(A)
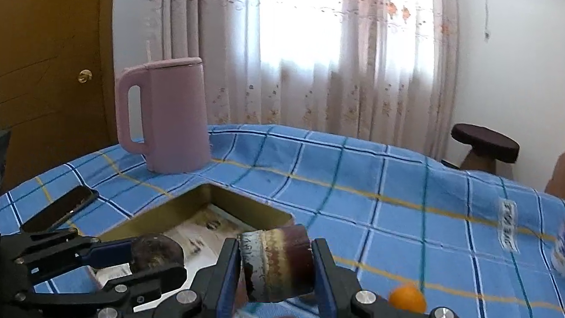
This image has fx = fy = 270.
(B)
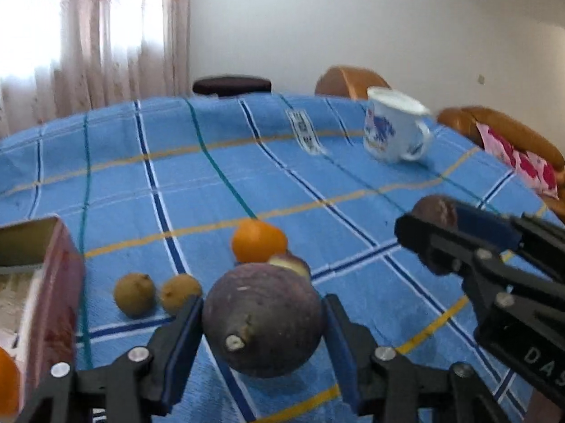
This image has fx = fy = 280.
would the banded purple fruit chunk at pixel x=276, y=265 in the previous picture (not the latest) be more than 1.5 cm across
Yes
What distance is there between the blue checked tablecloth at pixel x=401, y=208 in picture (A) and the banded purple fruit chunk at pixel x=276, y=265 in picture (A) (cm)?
It's about 33.1 cm.
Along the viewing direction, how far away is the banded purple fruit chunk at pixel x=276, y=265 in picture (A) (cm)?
Around 10.3 cm.
